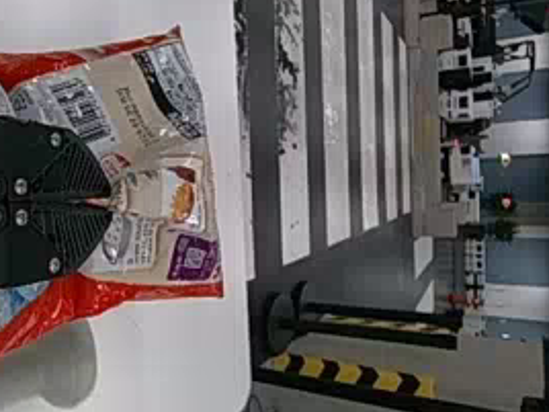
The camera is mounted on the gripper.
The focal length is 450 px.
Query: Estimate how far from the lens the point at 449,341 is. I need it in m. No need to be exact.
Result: approximately 2.02 metres
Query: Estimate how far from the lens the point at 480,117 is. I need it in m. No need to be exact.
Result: approximately 9.19 metres
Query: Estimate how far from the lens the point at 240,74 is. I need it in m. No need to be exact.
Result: approximately 2.09 metres
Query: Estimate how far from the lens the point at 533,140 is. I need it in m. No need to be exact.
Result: approximately 13.11 metres
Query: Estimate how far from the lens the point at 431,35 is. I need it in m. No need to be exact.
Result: approximately 6.24 metres
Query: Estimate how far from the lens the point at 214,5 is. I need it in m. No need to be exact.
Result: approximately 0.55 metres
